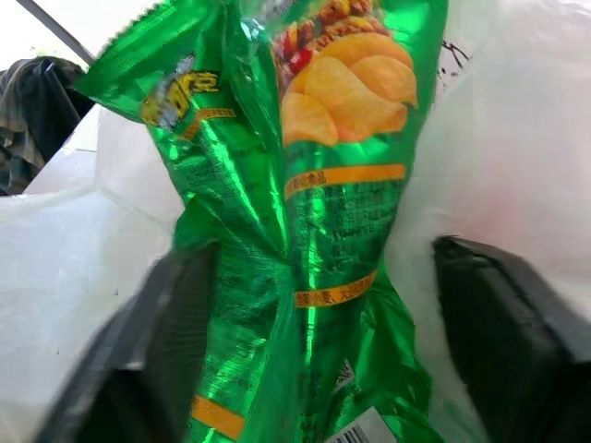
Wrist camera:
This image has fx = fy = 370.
[INFO] the spot at pixel column 312, row 271/the spot at pixel column 205, row 86 closer to camera: The spot at pixel column 312, row 271
[INFO] distance from camera to the green crisp packet at column 306, row 185: 3.2 inches
[INFO] the spot at pixel column 236, row 370/the spot at pixel column 297, row 85 closer to camera: The spot at pixel column 297, row 85
[INFO] nearer of the spot at pixel column 107, row 331 and the spot at pixel column 385, row 339: The spot at pixel column 107, row 331
[INFO] real distance the green crisp packet at column 306, row 185 to the spot at pixel column 236, row 370: 2.6 inches
[INFO] measured depth of the spot at pixel column 266, row 154: 4.7 inches
[INFO] spatial distance the spot at pixel column 107, row 331 to the spot at pixel column 385, row 339: 2.7 inches
